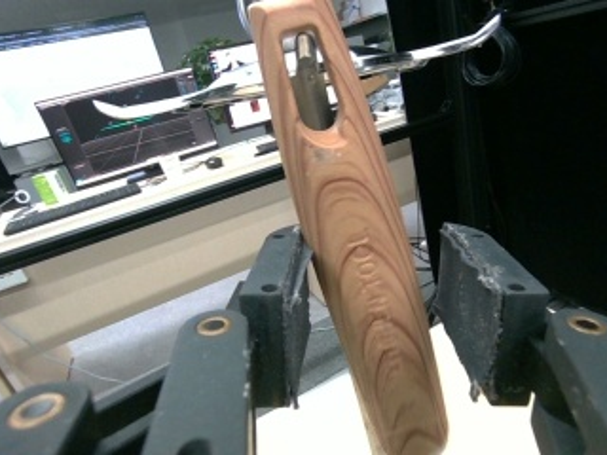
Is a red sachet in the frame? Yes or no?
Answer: no
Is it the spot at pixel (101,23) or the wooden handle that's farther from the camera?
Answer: the spot at pixel (101,23)
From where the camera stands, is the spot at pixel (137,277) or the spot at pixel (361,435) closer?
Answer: the spot at pixel (361,435)
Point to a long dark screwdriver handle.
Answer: I'd need a view that shows the long dark screwdriver handle, and this one doesn't.
